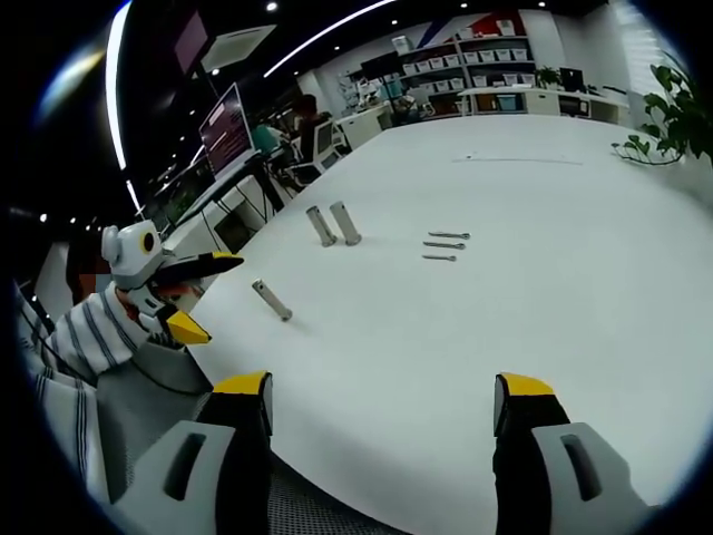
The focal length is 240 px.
Q1. The surface at (x=412, y=460) or the surface at (x=347, y=278), which one's closer?
A1. The surface at (x=412, y=460)

Q2. Camera distance of the surface at (x=216, y=188)?
A2. 46.7 centimetres

Q3. In the actual world, the lone pin located at (x=270, y=299) is how far from the cotter pins located at (x=445, y=245)?
A3. 21.5 centimetres

Q4. does the cotter pins located at (x=445, y=245) sit further than 20 centimetres away from the lens
(Y/N)
A4. Y

Q5. Estimate the camera's range to the lone pin located at (x=270, y=299).
A5. 25.7 centimetres

Q6. What's the distance from my viewpoint to the surface at (x=490, y=169)?
A6. 37.5 centimetres

